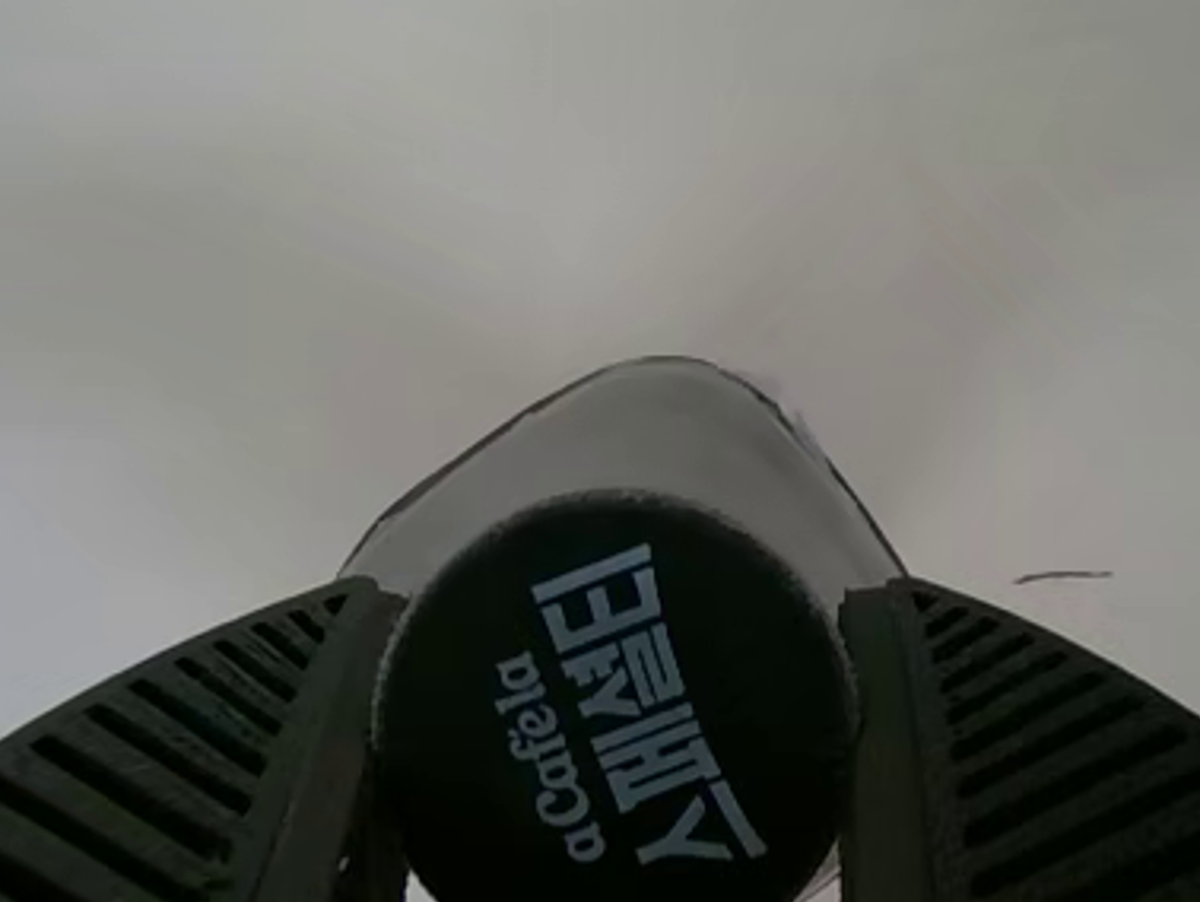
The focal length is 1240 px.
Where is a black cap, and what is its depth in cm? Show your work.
Pixel: (614, 693)
Endpoints: (376, 735), (852, 735)
Size in the image = 852 - 376 = 476 px
True size ≈ 3.9 cm
Distance = focal length × true size / size in the image = 1240 × 3.9 / 476 = 10.2 cm
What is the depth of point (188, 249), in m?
0.27
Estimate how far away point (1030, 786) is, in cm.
9.2
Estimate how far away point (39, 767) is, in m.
0.09
